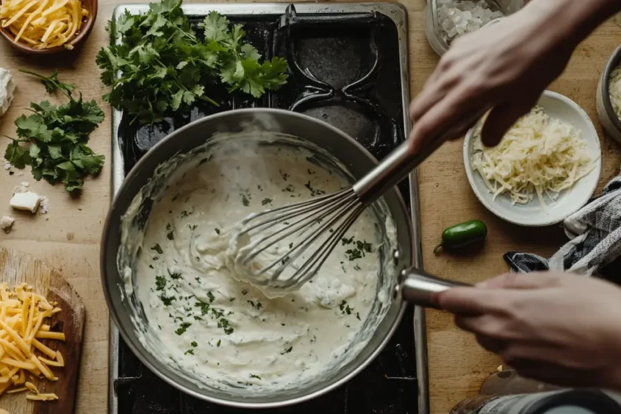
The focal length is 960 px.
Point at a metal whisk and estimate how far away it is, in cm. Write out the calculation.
Location: (314, 226)
Endpoints: (241, 274), (446, 135)
Apparent size = sqrt((446 - 241)**2 + (274 - 135)**2) = 248 px
True size ~ 21.5 cm
Depth = focal length * true size / apparent size = 960 * 21.5 / 248 = 83.2 cm
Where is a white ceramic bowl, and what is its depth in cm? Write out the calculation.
Location: (565, 197)
Endpoints: (499, 215), (592, 122)
Apparent size = sqrt((592 - 499)**2 + (215 - 122)**2) = 132 px
True size ~ 12.2 cm
Depth = focal length * true size / apparent size = 960 * 12.2 / 132 = 88.7 cm
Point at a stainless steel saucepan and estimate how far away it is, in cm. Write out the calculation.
Location: (327, 148)
Endpoints: (104, 232), (453, 283)
Apparent size = sqrt((453 - 104)**2 + (283 - 232)**2) = 353 px
True size ~ 29.5 cm
Depth = focal length * true size / apparent size = 960 * 29.5 / 353 = 80.2 cm
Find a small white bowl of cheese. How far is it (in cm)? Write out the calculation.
Location: (530, 165)
Endpoints: (478, 196), (595, 130)
Apparent size = sqrt((595 - 478)**2 + (196 - 130)**2) = 134 px
True size ~ 12.5 cm
Depth = focal length * true size / apparent size = 960 * 12.5 / 134 = 89.6 cm
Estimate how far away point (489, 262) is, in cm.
90.1
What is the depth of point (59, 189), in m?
0.913
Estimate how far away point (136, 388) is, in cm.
87.3
